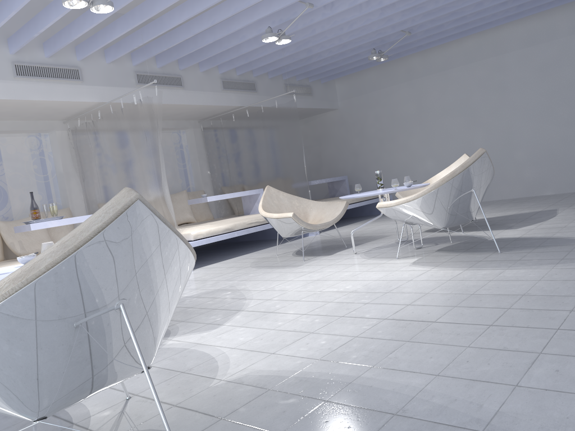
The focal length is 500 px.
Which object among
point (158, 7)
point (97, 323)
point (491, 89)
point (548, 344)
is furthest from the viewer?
point (491, 89)

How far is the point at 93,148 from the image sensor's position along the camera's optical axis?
19.7 feet

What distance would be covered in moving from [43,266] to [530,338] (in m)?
1.66

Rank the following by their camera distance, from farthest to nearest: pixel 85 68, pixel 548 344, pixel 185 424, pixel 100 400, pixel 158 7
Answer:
1. pixel 85 68
2. pixel 158 7
3. pixel 100 400
4. pixel 548 344
5. pixel 185 424

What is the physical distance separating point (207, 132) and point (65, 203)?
2.48 meters

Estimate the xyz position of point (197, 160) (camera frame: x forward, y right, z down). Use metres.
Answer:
(7.96, -1.44, -0.88)

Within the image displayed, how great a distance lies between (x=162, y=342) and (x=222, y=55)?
476 centimetres

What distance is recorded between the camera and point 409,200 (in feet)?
11.9

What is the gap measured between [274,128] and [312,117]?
2.90 metres

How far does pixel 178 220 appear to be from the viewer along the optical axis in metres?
7.31

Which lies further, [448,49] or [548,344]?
[448,49]

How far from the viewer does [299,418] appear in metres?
1.51

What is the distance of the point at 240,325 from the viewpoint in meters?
2.71

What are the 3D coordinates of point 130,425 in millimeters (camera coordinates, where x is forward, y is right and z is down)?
(1657, -522, 698)

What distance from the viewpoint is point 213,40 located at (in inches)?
219

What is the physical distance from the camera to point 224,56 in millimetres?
6474

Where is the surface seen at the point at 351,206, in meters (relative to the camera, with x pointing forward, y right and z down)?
(7.47, 0.96, -0.13)

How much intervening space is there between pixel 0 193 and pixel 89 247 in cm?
561

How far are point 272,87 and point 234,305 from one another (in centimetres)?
536

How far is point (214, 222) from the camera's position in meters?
6.44

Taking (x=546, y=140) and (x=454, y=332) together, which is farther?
(x=546, y=140)

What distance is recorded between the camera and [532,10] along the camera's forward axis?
6600 mm

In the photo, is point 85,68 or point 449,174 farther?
point 85,68
